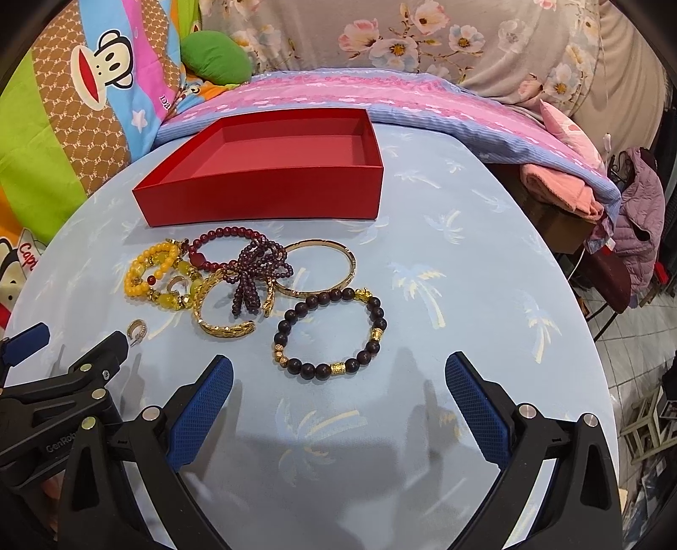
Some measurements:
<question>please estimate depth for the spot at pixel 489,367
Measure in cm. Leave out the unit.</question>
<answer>13.4</answer>
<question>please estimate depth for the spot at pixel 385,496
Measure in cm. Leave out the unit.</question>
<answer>9.2</answer>
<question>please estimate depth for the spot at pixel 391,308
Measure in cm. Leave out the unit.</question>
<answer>16.3</answer>
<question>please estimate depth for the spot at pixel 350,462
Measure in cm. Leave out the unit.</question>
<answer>10.4</answer>
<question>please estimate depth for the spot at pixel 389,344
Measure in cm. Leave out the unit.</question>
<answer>14.7</answer>
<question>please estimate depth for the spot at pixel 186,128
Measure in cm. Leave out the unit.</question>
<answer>43.2</answer>
